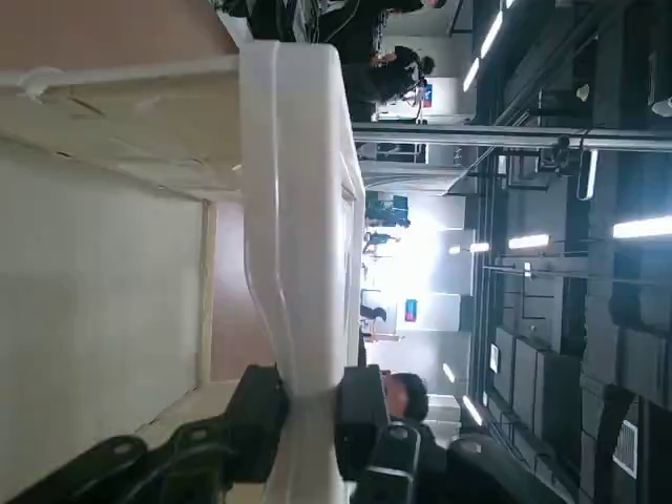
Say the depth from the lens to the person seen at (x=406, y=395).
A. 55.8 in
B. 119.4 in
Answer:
A.
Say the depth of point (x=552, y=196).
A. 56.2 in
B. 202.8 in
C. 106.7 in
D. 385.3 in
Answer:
B.
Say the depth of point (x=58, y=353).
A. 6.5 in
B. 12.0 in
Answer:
B.
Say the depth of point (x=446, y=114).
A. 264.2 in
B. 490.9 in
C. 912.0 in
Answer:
A.
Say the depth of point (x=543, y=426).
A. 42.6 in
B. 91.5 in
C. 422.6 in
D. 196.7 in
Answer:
D.
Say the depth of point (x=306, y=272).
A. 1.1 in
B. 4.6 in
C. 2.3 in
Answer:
B.
